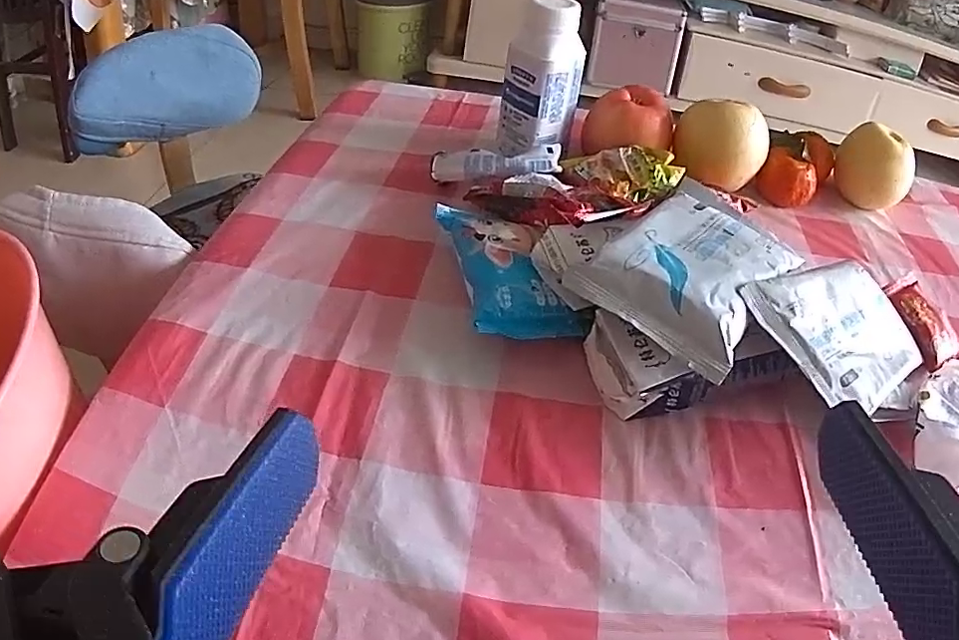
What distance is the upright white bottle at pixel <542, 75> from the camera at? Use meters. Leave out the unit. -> 0.440
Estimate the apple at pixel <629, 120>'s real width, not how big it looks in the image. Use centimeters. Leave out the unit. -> 7.1
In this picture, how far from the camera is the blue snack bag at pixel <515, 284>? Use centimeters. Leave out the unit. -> 33.8
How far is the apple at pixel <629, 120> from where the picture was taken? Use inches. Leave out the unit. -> 18.6
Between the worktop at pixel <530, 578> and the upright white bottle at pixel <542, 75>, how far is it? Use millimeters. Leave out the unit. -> 337
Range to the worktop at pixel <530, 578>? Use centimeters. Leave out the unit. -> 22.8
